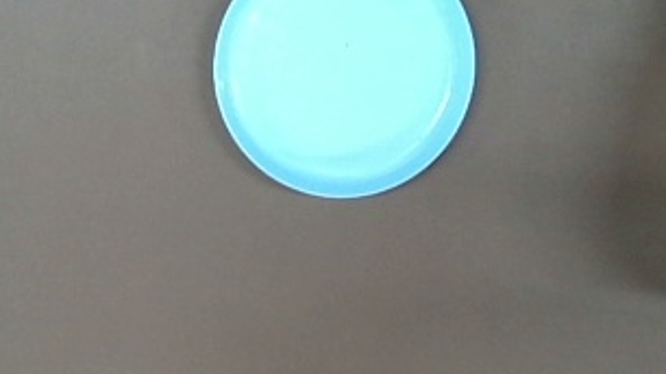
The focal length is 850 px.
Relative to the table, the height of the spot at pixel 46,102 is 0.0 inches.
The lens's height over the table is 24.9 inches.
